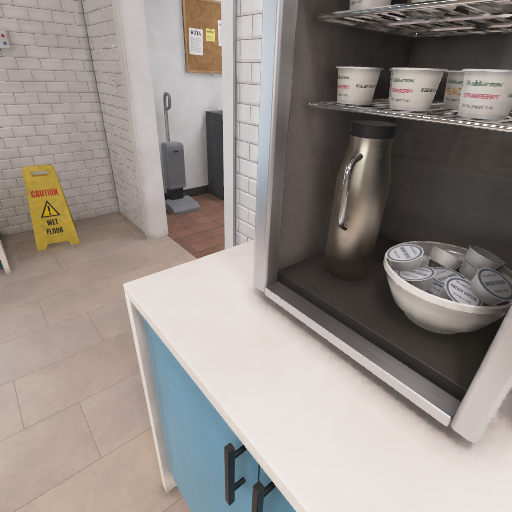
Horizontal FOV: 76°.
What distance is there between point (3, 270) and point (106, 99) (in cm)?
153.4

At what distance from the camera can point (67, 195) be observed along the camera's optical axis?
9.716 feet

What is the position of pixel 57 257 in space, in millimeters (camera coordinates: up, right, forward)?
(-11, -1511, 2504)

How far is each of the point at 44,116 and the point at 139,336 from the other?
2658 mm

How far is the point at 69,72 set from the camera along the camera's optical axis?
2617mm

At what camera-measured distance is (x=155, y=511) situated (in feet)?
3.587

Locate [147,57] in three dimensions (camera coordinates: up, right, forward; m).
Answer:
(1.352, -0.739, 2.240)

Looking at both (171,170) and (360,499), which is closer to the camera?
(360,499)

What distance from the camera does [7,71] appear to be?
2.387 meters

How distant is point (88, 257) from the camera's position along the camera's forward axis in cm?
251.9

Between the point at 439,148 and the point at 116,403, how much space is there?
59.82 inches

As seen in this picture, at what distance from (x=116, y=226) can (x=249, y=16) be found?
2.266m

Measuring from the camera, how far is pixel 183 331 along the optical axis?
2.008ft

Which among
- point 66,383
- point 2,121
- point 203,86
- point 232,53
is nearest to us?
point 232,53

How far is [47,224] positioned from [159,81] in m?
1.643

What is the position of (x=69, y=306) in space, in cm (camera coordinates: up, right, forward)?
(-30.7, -113.5, 200.3)

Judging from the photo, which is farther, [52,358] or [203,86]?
[203,86]

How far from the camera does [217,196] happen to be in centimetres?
378.3

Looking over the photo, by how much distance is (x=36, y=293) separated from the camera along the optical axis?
2105 mm

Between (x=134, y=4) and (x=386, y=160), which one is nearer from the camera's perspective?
(x=386, y=160)

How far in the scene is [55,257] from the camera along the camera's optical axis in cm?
250.3

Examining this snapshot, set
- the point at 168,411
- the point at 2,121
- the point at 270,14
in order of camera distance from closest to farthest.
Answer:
the point at 270,14
the point at 168,411
the point at 2,121

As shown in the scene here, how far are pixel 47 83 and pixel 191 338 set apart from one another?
9.467 feet
